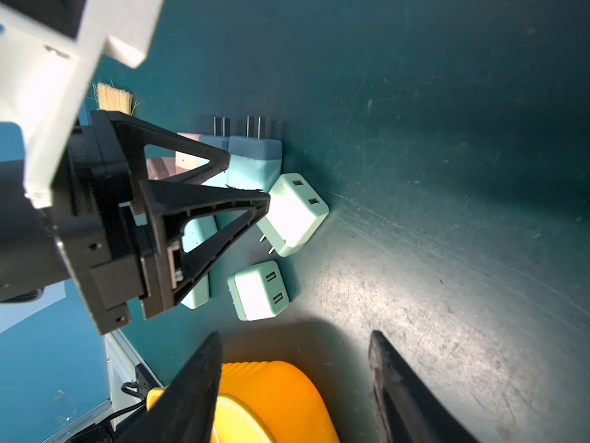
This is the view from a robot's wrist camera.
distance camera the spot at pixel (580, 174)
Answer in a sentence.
The spot at pixel (580, 174) lies at roughly 10.9cm from the camera.
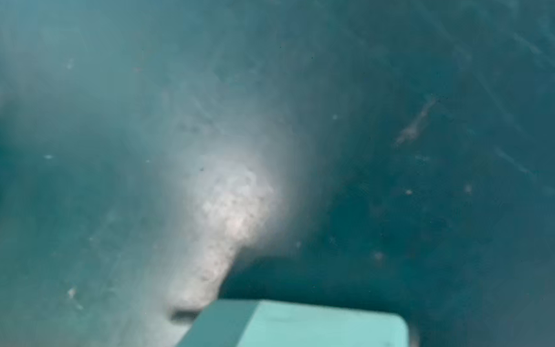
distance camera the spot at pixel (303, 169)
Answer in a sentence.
The spot at pixel (303, 169) lies at roughly 9.2cm from the camera.
